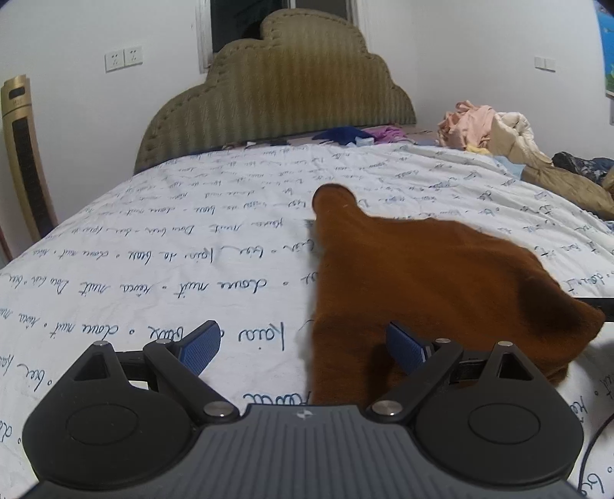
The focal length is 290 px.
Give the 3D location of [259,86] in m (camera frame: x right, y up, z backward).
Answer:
(-0.220, 0.844, -1.243)

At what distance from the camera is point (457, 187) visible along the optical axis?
0.477m

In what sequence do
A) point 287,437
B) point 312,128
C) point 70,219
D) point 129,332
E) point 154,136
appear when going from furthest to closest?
point 312,128
point 154,136
point 70,219
point 129,332
point 287,437

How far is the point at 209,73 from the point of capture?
108.6 cm

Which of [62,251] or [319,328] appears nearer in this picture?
[319,328]

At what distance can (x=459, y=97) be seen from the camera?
1.787 meters

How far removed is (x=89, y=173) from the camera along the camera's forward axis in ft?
3.108

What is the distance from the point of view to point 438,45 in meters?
1.687

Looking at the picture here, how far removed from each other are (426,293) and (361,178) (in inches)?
16.02

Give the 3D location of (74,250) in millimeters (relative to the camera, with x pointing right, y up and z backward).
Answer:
(-330, 7, -318)

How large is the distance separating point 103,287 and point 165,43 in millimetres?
1245

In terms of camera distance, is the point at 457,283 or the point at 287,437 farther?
the point at 457,283

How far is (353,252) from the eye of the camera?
233mm

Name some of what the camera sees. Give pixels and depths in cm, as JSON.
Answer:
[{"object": "rust-brown knit garment", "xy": [422, 284], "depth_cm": 19.9}, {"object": "padded olive headboard", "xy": [276, 88], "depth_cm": 130.1}]

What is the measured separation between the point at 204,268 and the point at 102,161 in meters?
1.092

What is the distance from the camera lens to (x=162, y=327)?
0.723ft

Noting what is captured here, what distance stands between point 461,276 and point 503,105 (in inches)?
87.72

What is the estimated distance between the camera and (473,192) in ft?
1.488
